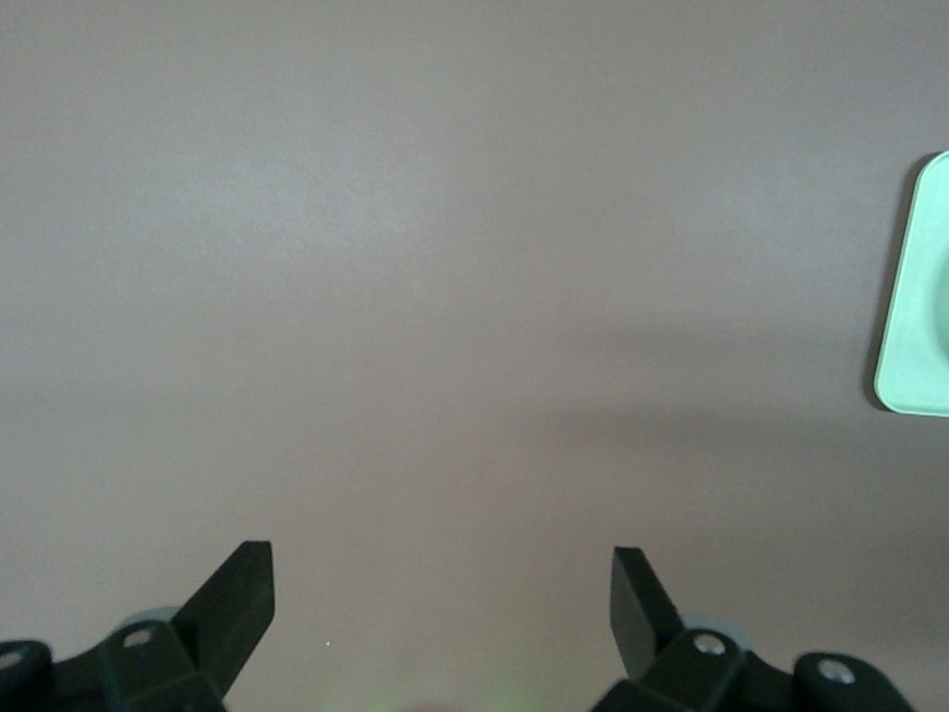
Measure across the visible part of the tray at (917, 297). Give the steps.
Actual size ≈ 22.5 cm
Edge pixels: (911, 198), (911, 414)
Apparent size = 414 - 198 = 216 px
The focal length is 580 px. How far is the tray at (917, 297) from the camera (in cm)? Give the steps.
Distance = focal length * actual size / apparent size = 580 * 22.5 / 216 = 60.4 cm
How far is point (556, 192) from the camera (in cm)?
58.3
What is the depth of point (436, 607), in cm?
66.1
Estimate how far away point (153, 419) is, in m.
0.632
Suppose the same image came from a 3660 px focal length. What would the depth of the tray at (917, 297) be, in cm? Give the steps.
Distance = focal length * actual size / apparent size = 3660 * 22.5 / 216 = 381.2 cm
